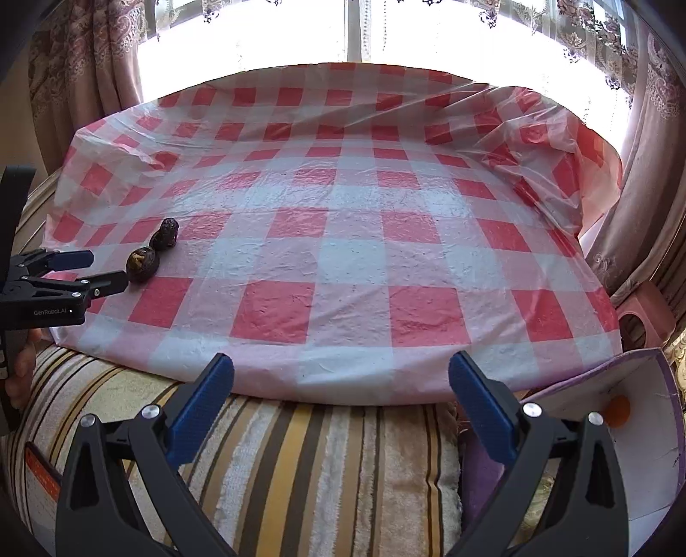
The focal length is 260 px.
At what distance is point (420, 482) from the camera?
0.112 m

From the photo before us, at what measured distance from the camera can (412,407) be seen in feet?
0.530

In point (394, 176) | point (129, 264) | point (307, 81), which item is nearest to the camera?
point (129, 264)

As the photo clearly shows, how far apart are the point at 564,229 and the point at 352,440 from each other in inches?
13.43

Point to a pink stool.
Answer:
(643, 317)

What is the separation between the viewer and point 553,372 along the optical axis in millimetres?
142

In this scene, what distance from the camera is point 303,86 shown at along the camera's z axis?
1.582ft

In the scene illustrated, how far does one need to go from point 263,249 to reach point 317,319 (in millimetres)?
96

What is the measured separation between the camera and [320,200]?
29.5 centimetres

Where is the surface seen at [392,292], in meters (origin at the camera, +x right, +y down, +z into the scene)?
(0.039, 0.008, 0.200)

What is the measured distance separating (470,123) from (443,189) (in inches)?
9.26

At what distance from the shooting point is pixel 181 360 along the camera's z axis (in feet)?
0.504

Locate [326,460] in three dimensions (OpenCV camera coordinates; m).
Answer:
(-0.008, 0.093, 0.116)

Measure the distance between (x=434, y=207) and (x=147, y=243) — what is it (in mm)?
346

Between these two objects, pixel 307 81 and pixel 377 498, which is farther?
pixel 307 81

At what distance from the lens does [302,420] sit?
140 millimetres

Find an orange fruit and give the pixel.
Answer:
(618, 410)

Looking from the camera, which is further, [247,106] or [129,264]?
[247,106]

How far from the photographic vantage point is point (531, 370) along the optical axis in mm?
147
